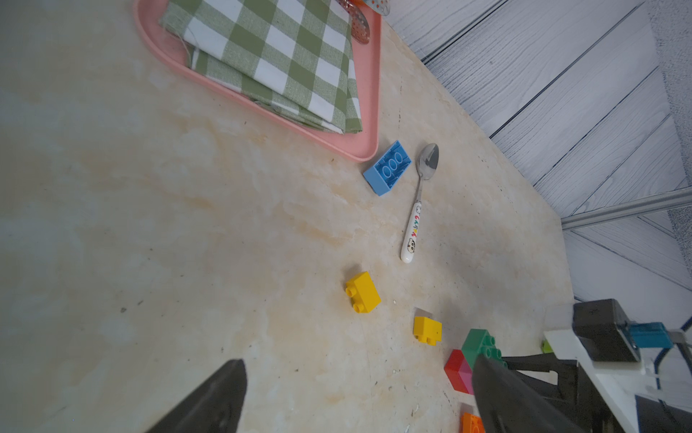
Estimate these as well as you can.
The vertical direction in the image that takes the gripper toward the red brick located at (455, 369) is down.
From the red brick located at (455, 369), the jaws are off to the left as seen in the photo.
Along the image's vertical axis, the yellow bricks located at (362, 292) is displaced from the red brick located at (455, 369) in this direction: up.
